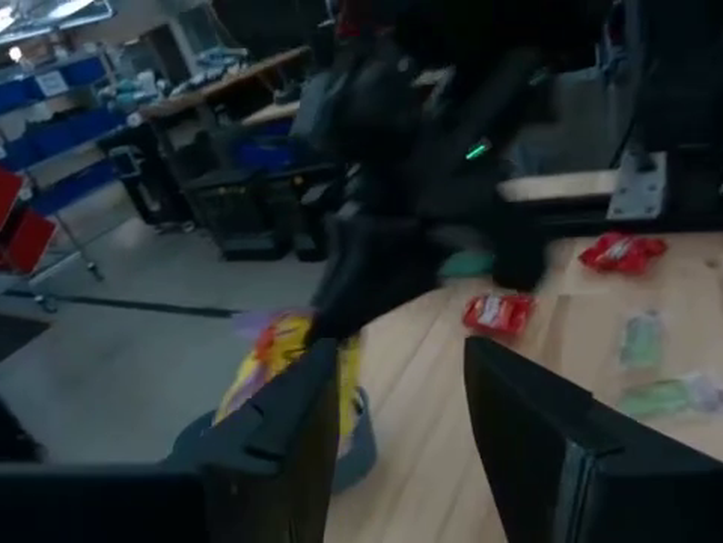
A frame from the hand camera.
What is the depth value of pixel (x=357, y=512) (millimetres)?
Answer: 350
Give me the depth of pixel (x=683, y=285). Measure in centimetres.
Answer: 44.9
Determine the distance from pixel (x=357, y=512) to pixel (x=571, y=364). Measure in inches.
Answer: 8.3
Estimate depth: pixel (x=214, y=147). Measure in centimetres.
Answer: 336.1
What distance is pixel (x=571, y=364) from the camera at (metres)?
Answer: 0.409
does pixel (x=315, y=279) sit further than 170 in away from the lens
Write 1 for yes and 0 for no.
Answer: 0
